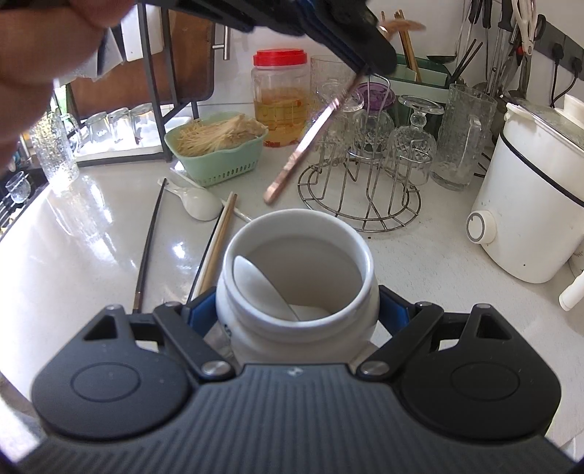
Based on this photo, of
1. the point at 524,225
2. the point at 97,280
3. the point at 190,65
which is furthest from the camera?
the point at 190,65

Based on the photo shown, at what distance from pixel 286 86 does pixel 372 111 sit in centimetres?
17.9

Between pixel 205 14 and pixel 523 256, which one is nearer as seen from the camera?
pixel 205 14

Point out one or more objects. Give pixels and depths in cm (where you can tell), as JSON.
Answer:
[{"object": "white ceramic jar", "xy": [298, 277], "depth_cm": 14.1}, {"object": "white spoon", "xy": [263, 284]}, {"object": "counter", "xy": [91, 226], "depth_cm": 31.4}, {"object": "white ladle", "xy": [197, 202], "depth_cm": 32.6}]

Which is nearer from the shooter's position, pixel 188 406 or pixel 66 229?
pixel 188 406

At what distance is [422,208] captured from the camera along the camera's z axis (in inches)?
13.61

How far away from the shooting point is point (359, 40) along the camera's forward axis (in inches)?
3.85

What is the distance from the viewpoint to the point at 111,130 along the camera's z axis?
45.8 centimetres

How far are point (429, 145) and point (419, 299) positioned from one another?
0.196 meters

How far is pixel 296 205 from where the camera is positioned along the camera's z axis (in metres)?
0.345

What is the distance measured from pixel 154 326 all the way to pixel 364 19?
0.479ft

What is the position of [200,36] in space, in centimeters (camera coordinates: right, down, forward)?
(-17.4, -34.3, 37.9)

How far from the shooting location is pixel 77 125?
0.432 metres

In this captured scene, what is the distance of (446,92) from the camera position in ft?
1.161

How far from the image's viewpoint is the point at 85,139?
1.497 ft

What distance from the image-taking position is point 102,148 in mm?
466

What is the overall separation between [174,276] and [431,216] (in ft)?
1.072

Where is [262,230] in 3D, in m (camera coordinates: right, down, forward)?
(-0.015, 0.002, 0.121)
